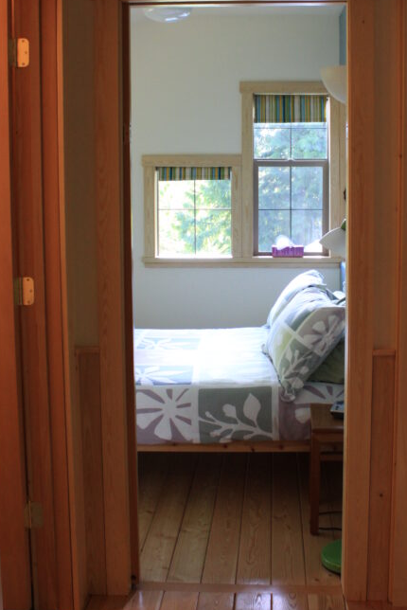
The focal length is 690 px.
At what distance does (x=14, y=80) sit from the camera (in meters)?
2.35

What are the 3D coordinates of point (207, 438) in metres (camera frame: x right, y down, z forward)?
(0.02, 0.65, 3.49)

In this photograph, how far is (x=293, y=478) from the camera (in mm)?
3907

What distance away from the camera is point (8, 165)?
236cm

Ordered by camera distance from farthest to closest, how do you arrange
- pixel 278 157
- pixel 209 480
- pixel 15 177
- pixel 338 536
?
pixel 278 157 > pixel 209 480 > pixel 338 536 > pixel 15 177

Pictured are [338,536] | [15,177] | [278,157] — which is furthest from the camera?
[278,157]

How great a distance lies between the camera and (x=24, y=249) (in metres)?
2.43

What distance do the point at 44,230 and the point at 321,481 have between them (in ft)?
6.92

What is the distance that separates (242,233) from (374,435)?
333cm

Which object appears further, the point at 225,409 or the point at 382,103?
the point at 225,409

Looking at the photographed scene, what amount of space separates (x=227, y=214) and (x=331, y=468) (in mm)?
2578

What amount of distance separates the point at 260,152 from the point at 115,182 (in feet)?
11.2

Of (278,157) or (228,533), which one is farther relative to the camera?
(278,157)

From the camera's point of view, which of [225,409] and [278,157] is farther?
[278,157]

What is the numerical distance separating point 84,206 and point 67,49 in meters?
0.57

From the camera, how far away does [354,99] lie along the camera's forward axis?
243cm

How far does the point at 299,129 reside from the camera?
18.6 ft

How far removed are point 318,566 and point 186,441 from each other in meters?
0.88

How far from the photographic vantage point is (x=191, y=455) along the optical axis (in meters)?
4.26

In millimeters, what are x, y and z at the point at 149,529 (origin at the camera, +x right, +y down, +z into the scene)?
(-254, 1048, 3367)

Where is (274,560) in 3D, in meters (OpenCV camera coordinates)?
(0.30, 1.08, 3.03)

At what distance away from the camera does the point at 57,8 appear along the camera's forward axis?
91.5 inches

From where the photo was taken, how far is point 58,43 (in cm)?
233
